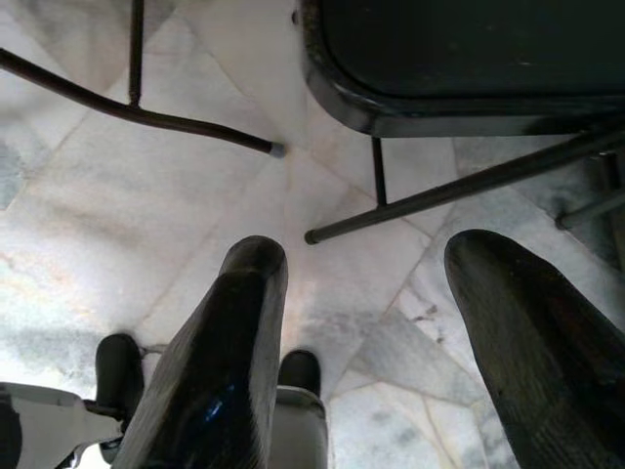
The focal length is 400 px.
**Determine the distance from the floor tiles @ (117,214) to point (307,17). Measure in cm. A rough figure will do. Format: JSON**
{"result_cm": 53}

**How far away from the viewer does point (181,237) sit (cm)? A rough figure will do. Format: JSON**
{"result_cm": 66}

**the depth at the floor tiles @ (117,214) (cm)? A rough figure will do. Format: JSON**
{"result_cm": 67}

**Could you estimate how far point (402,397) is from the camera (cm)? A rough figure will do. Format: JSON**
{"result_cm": 63}

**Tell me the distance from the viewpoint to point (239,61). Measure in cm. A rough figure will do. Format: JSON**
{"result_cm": 70}

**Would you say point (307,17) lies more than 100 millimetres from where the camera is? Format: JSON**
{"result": true}

